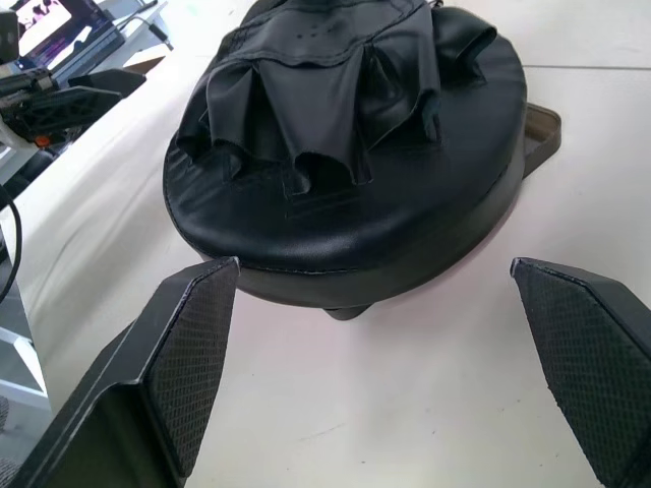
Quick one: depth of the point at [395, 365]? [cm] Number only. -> 16.7
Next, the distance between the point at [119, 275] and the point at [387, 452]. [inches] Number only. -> 10.6
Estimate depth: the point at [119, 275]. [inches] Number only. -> 13.1
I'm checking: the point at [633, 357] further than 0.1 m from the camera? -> no
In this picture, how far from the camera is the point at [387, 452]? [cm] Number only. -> 15.0
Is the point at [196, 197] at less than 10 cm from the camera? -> no
